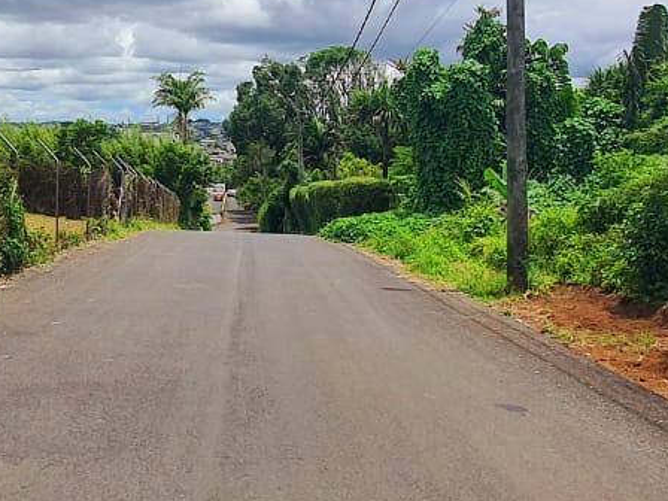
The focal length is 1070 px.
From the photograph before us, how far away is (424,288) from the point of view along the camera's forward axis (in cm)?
1696

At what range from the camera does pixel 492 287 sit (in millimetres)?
15817

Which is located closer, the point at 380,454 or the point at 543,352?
the point at 380,454

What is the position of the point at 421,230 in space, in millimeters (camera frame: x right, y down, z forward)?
(2106, -567, 28179)

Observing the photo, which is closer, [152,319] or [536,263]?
[152,319]

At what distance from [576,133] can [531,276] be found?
16.3m

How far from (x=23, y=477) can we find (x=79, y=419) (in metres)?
1.25

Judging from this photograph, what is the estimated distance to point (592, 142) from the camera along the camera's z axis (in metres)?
31.0

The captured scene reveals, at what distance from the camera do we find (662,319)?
1181 centimetres

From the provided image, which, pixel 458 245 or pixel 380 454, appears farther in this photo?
pixel 458 245

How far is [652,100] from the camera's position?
1187 inches

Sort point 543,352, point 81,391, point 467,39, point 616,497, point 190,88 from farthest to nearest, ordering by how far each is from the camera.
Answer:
point 190,88 → point 467,39 → point 543,352 → point 81,391 → point 616,497

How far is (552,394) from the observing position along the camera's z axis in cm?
828

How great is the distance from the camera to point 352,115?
6776 cm

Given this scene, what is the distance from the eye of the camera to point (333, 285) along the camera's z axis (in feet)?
54.0

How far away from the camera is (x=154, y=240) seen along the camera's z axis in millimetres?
27754

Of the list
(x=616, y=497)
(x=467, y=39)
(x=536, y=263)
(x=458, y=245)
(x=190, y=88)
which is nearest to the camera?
(x=616, y=497)

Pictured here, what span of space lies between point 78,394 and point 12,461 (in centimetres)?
167

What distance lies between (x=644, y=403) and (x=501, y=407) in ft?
3.82

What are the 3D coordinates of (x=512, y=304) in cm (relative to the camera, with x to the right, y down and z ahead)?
(222, 67, 1439)

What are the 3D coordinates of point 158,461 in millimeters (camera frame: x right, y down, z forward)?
(-958, 1121, 5739)

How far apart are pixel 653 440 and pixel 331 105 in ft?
224

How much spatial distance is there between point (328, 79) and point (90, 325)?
65469mm
